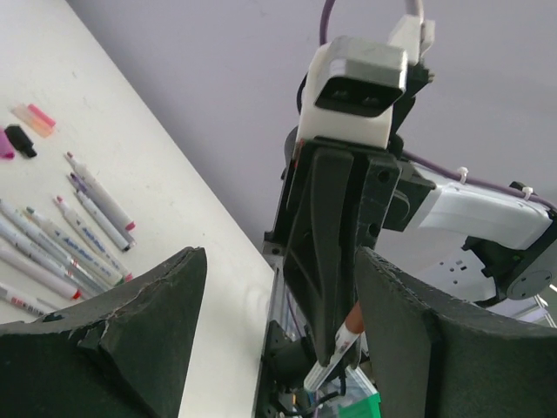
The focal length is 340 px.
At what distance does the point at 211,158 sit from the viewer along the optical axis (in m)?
0.74

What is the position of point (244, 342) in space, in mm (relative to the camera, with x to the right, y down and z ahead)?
(-51, 191, 499)

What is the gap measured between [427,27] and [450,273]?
0.35m

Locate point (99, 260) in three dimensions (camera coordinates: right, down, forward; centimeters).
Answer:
(-17.9, 4.8, 33.8)

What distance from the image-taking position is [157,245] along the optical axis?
448 mm

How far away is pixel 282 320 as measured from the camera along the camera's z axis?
0.66 meters

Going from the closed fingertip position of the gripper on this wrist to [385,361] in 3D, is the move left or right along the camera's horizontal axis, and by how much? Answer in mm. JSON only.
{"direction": "right", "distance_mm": 32}

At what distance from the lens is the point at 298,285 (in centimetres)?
23.5

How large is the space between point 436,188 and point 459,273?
180 millimetres

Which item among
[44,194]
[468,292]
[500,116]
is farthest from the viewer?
[500,116]

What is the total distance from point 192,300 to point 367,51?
14.6 cm

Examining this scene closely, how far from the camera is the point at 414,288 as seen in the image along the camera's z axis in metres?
0.09

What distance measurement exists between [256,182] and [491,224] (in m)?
0.48

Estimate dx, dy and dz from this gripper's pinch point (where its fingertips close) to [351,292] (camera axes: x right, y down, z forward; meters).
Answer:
(0.042, 0.028, 0.049)

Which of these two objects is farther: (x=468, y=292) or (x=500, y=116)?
(x=500, y=116)

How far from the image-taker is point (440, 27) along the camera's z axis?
0.61 m

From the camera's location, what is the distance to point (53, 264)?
0.954 feet

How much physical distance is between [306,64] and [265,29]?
0.10 meters

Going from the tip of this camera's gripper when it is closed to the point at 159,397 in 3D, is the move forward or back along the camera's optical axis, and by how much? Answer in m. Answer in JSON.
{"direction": "back", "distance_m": 0.054}

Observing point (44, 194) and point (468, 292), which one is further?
point (468, 292)

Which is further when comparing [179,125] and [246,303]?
[179,125]

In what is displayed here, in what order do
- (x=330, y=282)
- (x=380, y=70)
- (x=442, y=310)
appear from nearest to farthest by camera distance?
(x=442, y=310) → (x=380, y=70) → (x=330, y=282)

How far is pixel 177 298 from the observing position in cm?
11.0

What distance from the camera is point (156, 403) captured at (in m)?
0.09

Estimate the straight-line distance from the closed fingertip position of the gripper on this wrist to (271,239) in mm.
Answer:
102

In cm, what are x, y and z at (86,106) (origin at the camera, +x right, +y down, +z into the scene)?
(-27.6, -15.2, 48.6)

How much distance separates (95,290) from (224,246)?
1.021 feet
